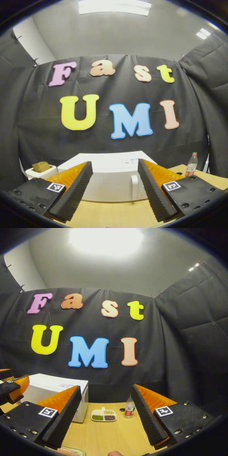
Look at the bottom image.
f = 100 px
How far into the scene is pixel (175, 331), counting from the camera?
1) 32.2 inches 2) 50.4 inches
1
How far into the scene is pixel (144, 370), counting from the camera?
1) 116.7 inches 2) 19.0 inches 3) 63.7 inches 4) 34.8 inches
4
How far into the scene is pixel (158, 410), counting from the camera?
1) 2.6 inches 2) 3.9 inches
1
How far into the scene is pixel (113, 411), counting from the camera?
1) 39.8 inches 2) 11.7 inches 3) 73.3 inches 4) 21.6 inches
4
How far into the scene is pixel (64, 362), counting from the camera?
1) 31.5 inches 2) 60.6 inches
1
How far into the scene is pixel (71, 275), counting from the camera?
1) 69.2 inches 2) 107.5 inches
1
